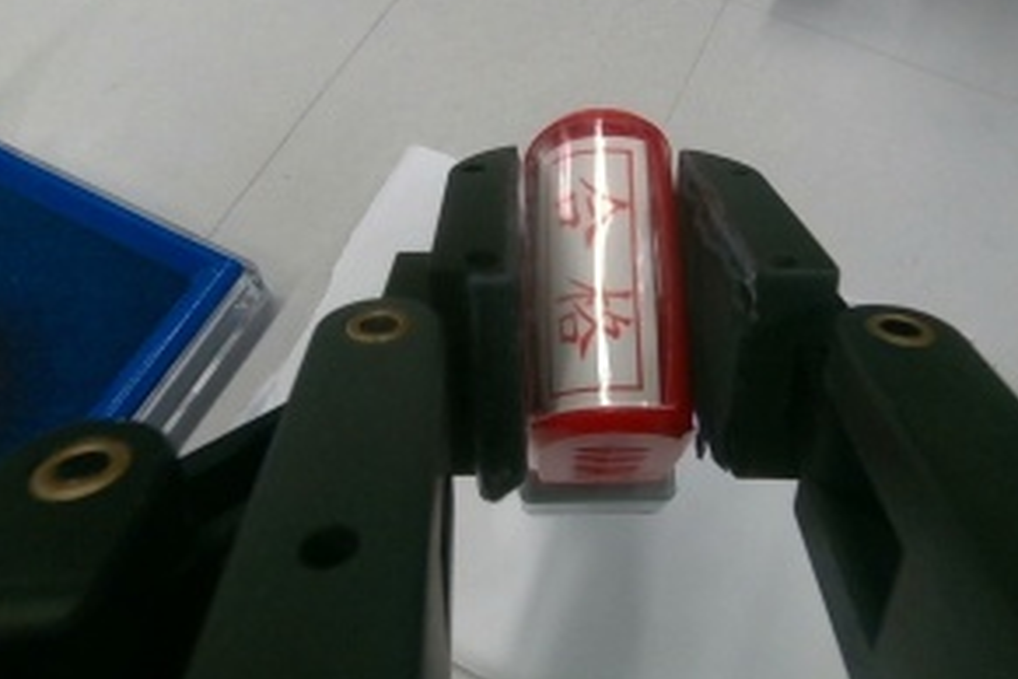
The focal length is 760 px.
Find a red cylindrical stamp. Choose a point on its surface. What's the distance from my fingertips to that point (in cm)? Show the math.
Where the fingertips would meet: at (579, 254), depth ≈ 10.8 cm
Red cylindrical stamp: at (603, 302), depth ≈ 10.1 cm
Ahead = object depth − fingertip depth = 10.1 − 10.8 = -0.7 cm
Right of the fingertips ≈ 0.3 cm
Down from the fingertips ≈ 0.7 cm
Straight-line distance = √(ahead² + right² + down²) = √((-0.7)² + 0.3² + 0.7²) = 1.0 cm
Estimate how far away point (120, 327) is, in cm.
16.5
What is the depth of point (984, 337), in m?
0.189
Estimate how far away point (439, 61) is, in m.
0.223
